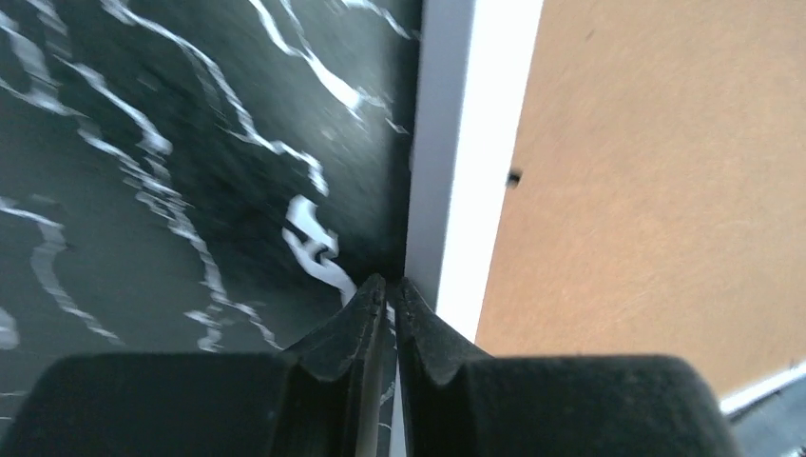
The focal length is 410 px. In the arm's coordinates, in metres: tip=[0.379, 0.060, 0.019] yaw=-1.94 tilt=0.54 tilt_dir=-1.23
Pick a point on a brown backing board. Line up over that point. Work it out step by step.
Brown backing board: at (650, 256)
Where the gripper would land: (388, 281)
Offset right in the picture ≈ 0.145 m
Offset up in the picture ≈ -0.026 m (measured in the arm's xy plane; from this camera angle, the point appears above the landing spot)
Picture right, in the arm's axes = (cos(yaw), sin(yaw)) = (cos(-1.94), sin(-1.94)) = (-0.361, -0.933)
Picture up, in the arm's axes = (-sin(yaw), cos(yaw)) = (0.933, -0.361)
Move = offset right × picture right + offset up × picture up = 0.145 × (-0.361, -0.933) + (-0.026) × (0.933, -0.361) = (-0.077, -0.126) m
Target = tip + move = (0.379, 0.060) + (-0.077, -0.126) = (0.302, -0.066) m
Length of the move = √((-0.077)² + (-0.126)²) = 0.148 m
Lined up before the move (within 0.02 m)? 0.148 ≥ 0.02, so no
